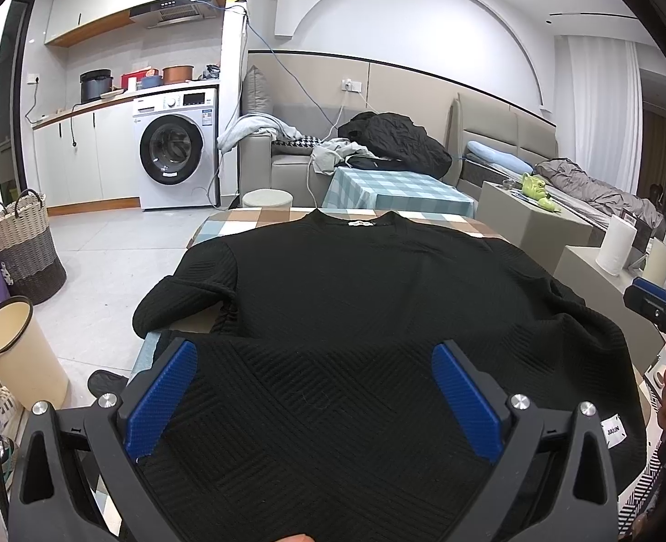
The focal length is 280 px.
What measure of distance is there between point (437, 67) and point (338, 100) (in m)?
1.222

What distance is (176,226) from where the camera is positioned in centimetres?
183.7

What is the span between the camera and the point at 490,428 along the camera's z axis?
0.072m

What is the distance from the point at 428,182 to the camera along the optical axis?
1.779 meters

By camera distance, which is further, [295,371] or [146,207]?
[146,207]

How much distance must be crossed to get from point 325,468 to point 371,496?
0.051 m

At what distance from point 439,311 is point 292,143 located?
6.321 ft

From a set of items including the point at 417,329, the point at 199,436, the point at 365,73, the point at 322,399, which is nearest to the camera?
the point at 199,436

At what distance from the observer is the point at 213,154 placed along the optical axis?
1960 mm

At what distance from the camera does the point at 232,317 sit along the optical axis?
0.315 meters

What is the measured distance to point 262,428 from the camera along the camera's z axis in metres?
0.234

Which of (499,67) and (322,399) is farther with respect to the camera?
(499,67)

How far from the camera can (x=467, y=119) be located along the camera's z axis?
2497 millimetres

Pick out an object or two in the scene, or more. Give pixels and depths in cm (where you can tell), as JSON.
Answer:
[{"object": "woven basket", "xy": [24, 245]}, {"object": "cream bin", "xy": [19, 356]}, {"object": "washing machine", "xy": [175, 149], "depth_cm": 192.0}, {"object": "checked table", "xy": [248, 218], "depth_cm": 68.6}]

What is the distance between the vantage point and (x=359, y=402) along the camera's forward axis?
276mm

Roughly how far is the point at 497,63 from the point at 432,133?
148.0 cm

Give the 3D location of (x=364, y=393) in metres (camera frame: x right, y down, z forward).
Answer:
(0.035, 0.131, 0.283)

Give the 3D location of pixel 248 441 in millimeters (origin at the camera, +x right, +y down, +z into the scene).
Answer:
(-74, 159, 220)
